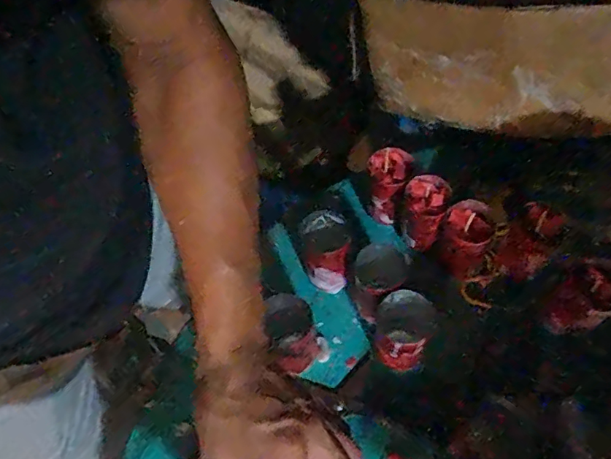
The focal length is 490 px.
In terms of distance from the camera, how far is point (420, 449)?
1.542 ft

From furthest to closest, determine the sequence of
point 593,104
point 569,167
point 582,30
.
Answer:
1. point 569,167
2. point 593,104
3. point 582,30

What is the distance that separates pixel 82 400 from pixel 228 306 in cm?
31.6

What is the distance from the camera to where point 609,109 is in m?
0.510

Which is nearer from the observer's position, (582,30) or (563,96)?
(582,30)

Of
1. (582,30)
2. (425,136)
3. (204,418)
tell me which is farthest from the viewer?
(425,136)

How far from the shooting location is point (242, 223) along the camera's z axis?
14.86 inches

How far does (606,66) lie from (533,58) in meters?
0.073

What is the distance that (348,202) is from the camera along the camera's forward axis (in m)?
0.655

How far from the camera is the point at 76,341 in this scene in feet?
1.599

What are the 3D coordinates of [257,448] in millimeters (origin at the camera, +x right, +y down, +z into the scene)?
(-31, 147, 342)

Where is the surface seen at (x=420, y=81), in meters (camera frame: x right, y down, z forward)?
(0.150, -0.191, 0.619)

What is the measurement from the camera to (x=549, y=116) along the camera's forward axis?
55.5 cm

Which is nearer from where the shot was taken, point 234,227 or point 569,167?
point 234,227

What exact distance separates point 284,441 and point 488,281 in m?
0.302

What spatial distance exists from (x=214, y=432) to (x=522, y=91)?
48.3cm

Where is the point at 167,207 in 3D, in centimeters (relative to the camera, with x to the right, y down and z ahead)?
(-10.9, -1.8, 40.5)

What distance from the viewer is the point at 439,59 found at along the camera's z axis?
580 mm

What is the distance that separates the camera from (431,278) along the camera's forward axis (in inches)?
22.67

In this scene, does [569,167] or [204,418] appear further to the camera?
[569,167]

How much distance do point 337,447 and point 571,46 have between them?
17.42 inches

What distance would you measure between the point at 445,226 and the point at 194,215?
0.269 m

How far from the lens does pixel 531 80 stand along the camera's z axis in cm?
53.5
